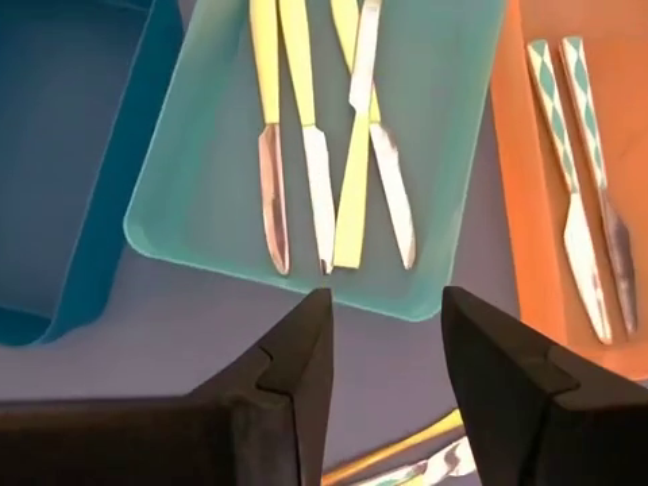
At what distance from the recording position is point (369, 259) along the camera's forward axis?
0.312 m

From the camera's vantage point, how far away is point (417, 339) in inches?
12.07

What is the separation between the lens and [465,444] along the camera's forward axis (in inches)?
11.71

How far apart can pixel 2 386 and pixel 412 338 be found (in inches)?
11.08

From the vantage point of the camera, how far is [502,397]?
0.072m

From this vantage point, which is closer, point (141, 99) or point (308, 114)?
point (141, 99)

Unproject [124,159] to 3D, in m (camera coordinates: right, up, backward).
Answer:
(-0.120, 0.050, -0.269)

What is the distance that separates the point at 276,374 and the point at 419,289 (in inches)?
9.70

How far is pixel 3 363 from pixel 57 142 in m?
0.158

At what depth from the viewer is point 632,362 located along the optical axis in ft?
0.880

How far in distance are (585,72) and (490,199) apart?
12.1 centimetres

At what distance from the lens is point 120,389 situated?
302 millimetres

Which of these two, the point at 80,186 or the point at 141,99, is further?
the point at 80,186

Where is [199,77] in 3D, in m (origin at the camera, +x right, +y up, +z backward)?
(-0.084, 0.112, -0.300)

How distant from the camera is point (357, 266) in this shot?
30.0 cm

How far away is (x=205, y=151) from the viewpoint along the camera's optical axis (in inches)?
12.69

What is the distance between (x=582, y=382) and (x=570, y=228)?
0.291 meters

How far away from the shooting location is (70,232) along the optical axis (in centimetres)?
31.6

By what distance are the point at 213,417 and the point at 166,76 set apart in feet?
0.985

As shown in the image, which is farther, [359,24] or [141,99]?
[359,24]

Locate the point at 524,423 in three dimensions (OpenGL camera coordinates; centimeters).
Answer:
(3.1, -2.8, -6.6)
